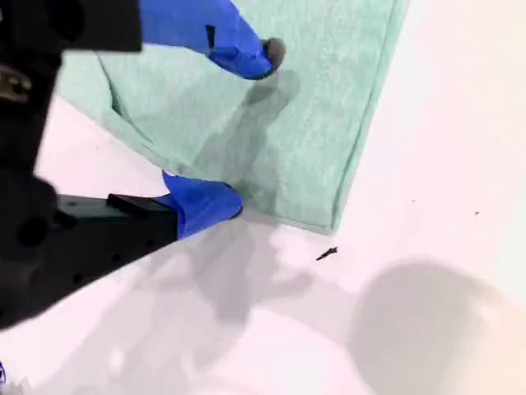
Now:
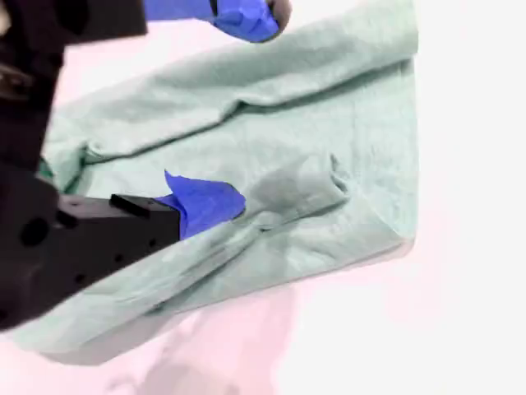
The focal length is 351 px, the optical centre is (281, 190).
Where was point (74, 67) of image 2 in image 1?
out of view
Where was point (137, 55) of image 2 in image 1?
out of view
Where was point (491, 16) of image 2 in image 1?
out of view
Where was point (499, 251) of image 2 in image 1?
out of view
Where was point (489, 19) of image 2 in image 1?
out of view
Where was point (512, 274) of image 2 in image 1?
out of view
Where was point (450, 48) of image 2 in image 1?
out of view
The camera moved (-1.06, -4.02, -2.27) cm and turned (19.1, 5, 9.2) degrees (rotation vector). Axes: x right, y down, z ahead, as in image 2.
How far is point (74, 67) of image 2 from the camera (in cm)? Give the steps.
In image 1: out of view, so can't triangulate
Depth ≈ 29.5 cm
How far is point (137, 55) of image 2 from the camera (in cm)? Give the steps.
In image 1: out of view, so can't triangulate
Depth ≈ 26.4 cm
